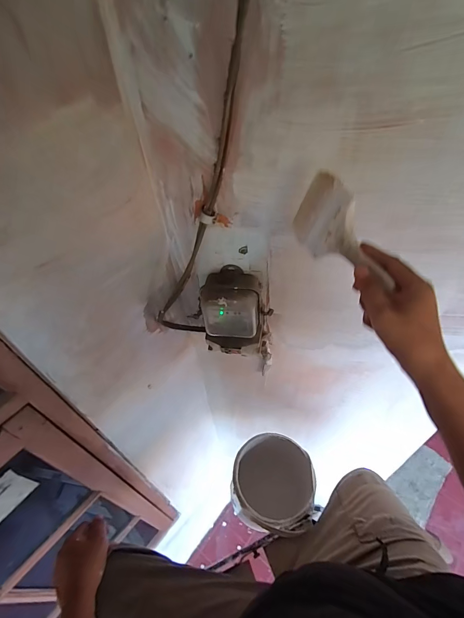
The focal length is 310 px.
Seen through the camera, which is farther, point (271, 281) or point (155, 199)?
point (271, 281)

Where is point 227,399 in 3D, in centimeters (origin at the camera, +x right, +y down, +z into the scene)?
(-1.5, 31.7, 109.9)

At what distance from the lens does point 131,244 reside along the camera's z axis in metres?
0.535

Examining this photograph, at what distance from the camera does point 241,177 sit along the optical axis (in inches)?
19.18

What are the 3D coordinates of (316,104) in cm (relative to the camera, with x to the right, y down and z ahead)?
(10.9, -26.3, 40.4)

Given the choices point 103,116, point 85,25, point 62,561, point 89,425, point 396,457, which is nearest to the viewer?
point 85,25

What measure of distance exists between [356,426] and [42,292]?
1.086 metres

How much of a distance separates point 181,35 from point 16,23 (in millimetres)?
171

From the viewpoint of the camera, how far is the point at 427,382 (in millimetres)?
315

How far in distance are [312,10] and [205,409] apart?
3.373ft

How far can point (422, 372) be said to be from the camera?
31.4 centimetres

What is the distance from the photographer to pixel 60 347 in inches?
20.41

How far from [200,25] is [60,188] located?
0.841 ft

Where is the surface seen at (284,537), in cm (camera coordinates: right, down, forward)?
(9.9, 43.2, 59.2)

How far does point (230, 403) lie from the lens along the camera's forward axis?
3.656 ft

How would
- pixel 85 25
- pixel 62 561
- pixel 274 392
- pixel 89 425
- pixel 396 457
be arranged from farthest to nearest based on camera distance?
pixel 396 457
pixel 274 392
pixel 89 425
pixel 62 561
pixel 85 25

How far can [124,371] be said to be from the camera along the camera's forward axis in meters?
0.674

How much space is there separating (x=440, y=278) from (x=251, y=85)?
1.546ft

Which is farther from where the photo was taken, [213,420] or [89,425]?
[213,420]

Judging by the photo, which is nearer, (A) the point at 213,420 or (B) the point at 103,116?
(B) the point at 103,116

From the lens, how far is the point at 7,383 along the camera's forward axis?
478mm

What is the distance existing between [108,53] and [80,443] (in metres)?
0.683

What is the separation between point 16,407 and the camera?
0.511 m
